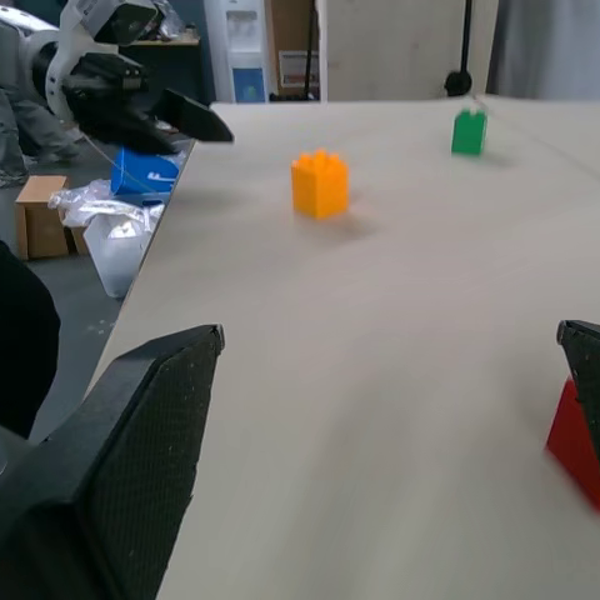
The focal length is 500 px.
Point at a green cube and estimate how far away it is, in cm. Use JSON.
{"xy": [471, 121], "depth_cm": 51.5}
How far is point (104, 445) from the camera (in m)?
0.059
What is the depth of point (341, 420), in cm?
20.9
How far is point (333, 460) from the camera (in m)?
0.191
